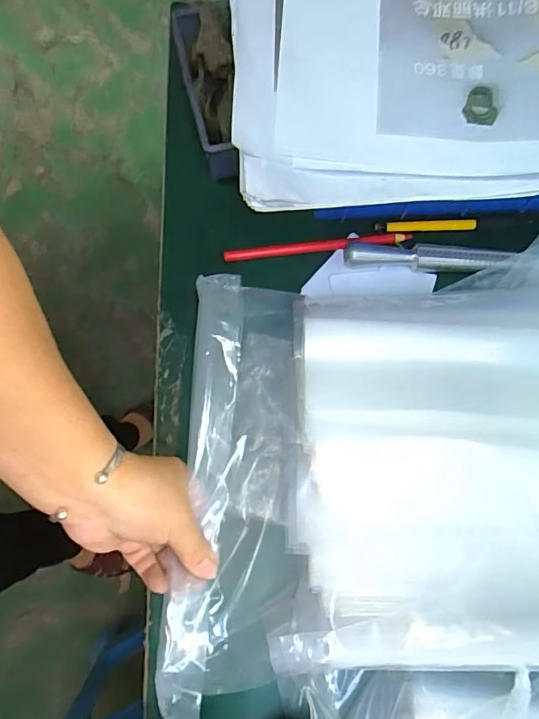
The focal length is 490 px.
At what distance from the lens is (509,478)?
0.331m

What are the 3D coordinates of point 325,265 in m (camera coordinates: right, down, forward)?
(0.050, -0.084, 0.436)

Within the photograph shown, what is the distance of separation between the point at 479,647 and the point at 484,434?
0.136 meters

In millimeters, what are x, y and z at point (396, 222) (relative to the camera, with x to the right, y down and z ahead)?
(114, -122, 436)

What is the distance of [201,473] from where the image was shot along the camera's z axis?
0.357 metres

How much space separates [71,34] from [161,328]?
4.617ft

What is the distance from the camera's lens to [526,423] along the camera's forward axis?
12.98 inches

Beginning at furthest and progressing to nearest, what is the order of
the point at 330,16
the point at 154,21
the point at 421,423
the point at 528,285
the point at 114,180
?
the point at 154,21
the point at 114,180
the point at 528,285
the point at 330,16
the point at 421,423

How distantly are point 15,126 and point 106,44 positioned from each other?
34.1cm

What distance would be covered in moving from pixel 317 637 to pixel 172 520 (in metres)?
0.115

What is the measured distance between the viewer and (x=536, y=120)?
0.348 m

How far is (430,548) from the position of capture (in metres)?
0.328

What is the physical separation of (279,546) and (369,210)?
29.3cm

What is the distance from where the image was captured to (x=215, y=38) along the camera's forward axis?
37.9 centimetres

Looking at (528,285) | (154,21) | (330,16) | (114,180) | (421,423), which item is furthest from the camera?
(154,21)

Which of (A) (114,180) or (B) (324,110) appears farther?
(A) (114,180)

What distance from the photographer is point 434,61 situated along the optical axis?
364mm

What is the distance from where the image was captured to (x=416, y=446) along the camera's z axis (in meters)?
0.325

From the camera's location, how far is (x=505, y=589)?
325 millimetres

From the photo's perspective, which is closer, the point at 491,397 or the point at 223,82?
the point at 491,397

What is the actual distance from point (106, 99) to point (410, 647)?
58.89 inches

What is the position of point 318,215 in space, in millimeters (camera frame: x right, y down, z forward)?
(43, -128, 434)

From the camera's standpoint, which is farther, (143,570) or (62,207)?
(62,207)
